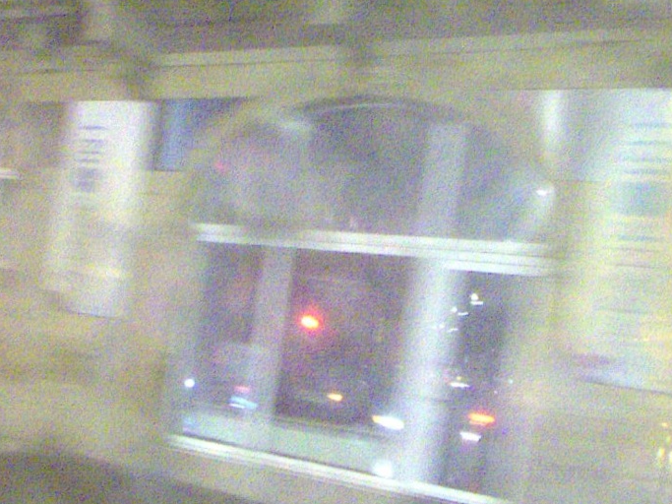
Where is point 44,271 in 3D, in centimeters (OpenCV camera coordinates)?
(-323, 21, 1063)

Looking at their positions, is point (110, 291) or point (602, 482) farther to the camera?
point (110, 291)

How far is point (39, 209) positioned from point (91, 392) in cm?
214

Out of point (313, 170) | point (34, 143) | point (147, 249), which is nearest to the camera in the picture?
point (313, 170)

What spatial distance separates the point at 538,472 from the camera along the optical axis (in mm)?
7671

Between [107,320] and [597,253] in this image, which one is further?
[107,320]

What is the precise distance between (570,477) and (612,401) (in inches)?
26.0

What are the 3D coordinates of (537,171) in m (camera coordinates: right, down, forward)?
(1.61, -0.60, 8.07)

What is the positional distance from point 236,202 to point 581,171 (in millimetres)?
3487

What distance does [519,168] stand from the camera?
8.40 m

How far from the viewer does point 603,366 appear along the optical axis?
756cm

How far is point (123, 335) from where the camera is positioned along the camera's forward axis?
32.6 feet

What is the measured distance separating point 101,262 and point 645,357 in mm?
5625

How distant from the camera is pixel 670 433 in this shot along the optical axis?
756cm

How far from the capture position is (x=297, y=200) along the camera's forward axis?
9491 millimetres

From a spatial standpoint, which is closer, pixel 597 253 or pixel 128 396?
pixel 597 253

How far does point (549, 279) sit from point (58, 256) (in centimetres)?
542

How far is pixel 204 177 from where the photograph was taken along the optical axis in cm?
982

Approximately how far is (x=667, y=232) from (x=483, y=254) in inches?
61.4

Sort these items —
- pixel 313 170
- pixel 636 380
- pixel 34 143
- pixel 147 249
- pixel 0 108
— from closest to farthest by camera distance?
pixel 636 380 → pixel 313 170 → pixel 147 249 → pixel 34 143 → pixel 0 108

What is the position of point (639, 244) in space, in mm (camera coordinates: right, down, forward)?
(2296, -40, 7596)

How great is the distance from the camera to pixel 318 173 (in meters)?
9.35

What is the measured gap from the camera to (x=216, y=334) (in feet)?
38.8
